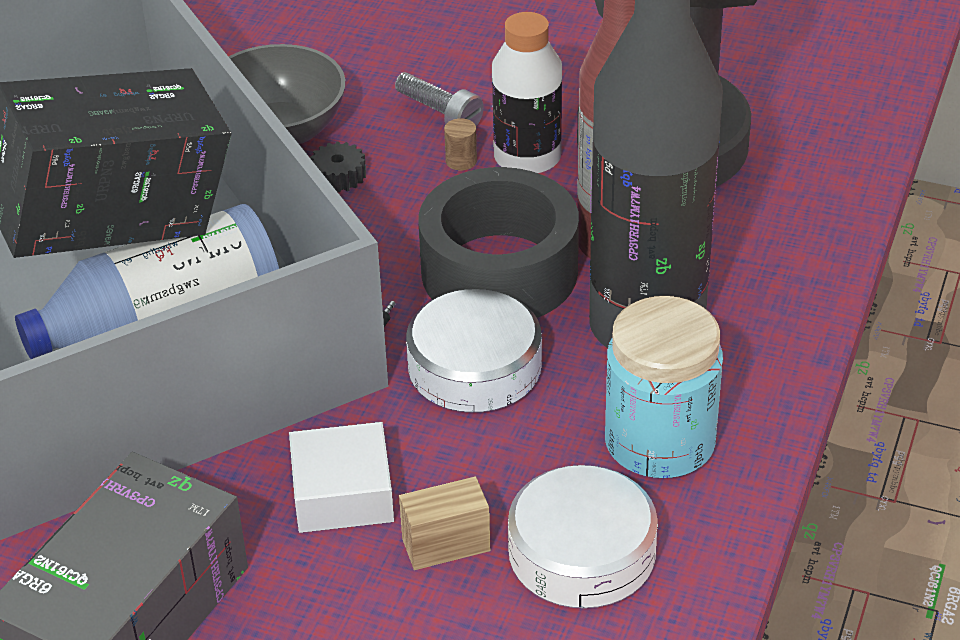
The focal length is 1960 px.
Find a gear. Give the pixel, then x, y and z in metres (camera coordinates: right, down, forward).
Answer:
(341, 165), at (-0.098, -0.109, 1.391)

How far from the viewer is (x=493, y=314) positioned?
1.243 metres

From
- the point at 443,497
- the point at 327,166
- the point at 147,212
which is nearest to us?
the point at 443,497

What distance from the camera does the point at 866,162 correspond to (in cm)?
140.5

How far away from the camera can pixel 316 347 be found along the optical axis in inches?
47.00

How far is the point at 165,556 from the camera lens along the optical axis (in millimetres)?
1065

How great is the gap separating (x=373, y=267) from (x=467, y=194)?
0.538 ft

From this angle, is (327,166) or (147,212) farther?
(327,166)

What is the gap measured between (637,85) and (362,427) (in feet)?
0.856

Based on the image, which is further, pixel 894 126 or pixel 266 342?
pixel 894 126

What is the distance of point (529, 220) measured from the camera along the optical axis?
133.7 centimetres

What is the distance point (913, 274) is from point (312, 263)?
62.69 inches

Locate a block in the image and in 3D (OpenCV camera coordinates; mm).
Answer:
(445,523), at (-20, 116, 1116)

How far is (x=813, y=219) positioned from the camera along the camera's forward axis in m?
1.359

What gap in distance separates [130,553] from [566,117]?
0.538 meters

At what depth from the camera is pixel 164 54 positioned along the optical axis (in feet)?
4.682

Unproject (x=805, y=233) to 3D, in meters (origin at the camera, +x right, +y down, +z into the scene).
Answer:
(0.223, -0.059, 1.348)

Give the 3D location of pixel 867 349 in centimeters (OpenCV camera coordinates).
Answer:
(49.2, 3.7, 249.3)

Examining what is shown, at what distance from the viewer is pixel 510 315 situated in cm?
124.2
